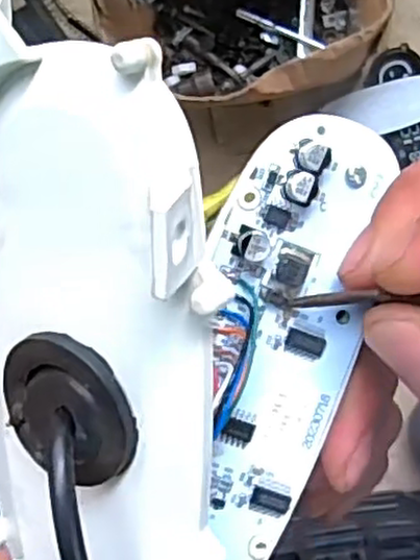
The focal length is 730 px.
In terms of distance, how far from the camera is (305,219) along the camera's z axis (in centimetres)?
15.8

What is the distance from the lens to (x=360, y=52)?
0.54 metres

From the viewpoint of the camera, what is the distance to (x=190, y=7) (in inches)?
23.44

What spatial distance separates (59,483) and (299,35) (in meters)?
0.52

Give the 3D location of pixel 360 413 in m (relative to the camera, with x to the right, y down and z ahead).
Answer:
(0.034, 0.029, 0.167)

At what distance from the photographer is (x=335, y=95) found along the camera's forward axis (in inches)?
23.67

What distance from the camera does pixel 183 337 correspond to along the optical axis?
12.5cm

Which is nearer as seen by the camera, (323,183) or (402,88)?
(323,183)

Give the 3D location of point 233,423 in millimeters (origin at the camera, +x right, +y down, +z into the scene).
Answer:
(5, 30, 163)

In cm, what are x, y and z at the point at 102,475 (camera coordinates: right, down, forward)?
(-1.9, 3.4, 13.9)

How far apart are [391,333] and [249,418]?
0.132 feet

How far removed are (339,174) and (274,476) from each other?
0.220 ft

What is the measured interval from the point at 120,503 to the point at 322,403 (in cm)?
4.9

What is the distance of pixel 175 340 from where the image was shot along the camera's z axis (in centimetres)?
12.5

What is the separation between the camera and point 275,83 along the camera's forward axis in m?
0.53

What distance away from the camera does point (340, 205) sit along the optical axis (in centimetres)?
15.8

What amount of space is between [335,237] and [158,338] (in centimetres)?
5.2

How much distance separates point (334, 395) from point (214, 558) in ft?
0.14

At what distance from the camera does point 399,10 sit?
59.9cm
